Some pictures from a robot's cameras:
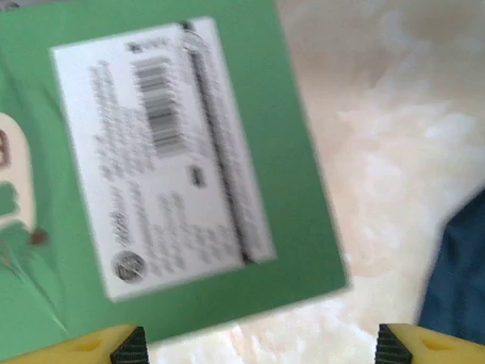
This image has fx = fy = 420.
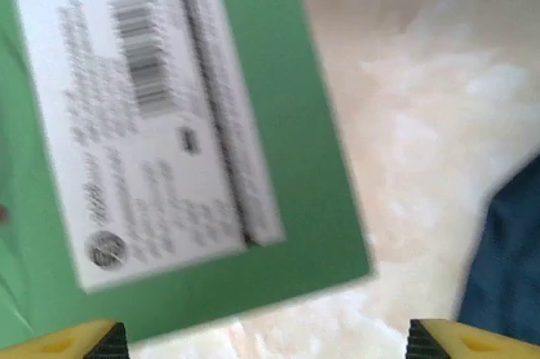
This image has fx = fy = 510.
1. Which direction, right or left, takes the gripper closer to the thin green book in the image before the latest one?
Left
